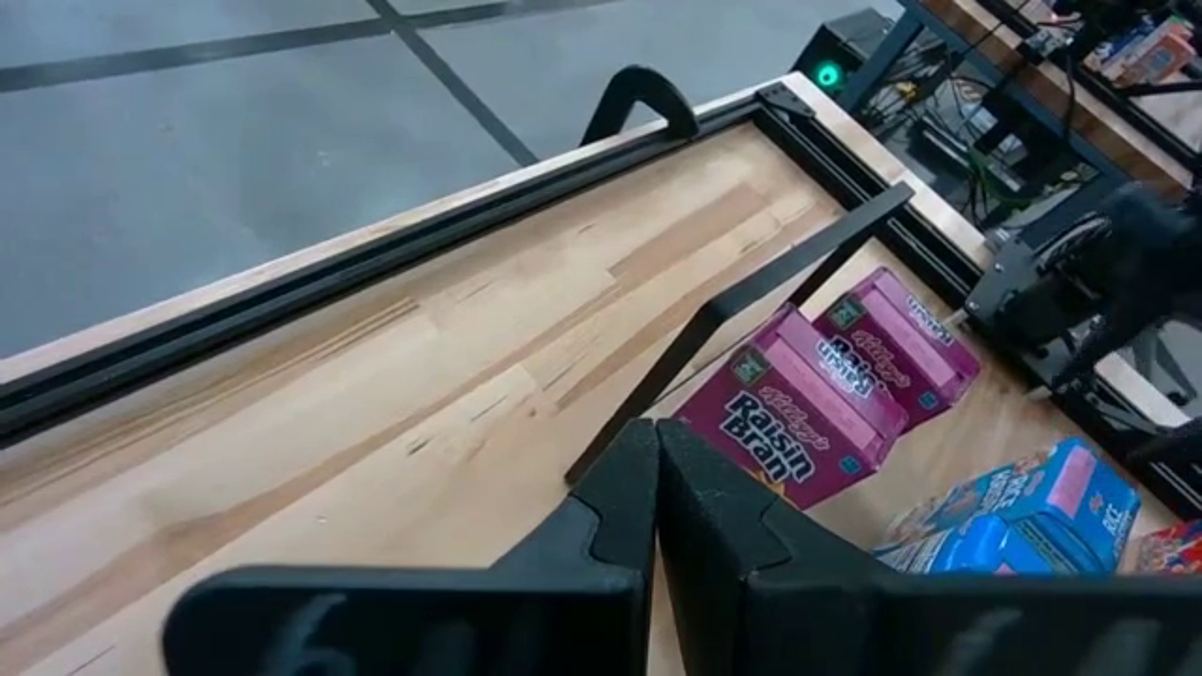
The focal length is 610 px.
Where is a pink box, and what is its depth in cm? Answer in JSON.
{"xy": [785, 410], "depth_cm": 26.2}
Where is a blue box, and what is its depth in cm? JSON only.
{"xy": [1062, 498], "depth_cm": 26.8}
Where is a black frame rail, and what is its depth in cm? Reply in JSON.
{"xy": [68, 387], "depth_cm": 29.6}
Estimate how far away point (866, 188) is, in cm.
70.5
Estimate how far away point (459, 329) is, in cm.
40.8
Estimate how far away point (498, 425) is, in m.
0.382
